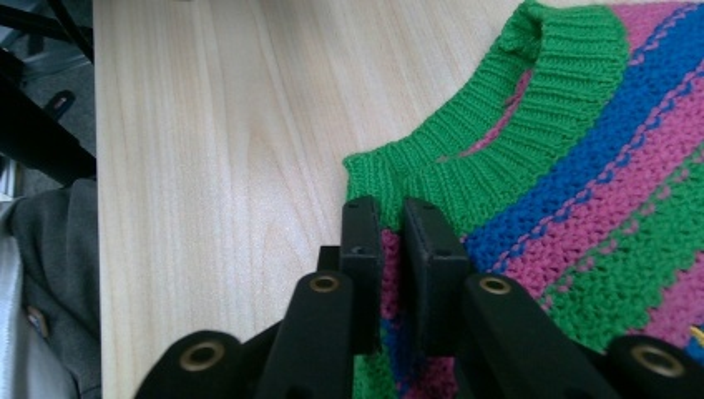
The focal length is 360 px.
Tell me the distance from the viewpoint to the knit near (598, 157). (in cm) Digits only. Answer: 8.3
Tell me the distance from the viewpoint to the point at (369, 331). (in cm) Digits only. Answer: 7.6
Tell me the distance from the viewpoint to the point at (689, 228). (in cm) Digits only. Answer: 7.6
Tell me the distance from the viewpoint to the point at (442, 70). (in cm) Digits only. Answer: 13.9
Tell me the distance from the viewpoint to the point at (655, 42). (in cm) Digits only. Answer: 10.5
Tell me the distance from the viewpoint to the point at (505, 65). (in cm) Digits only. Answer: 11.5
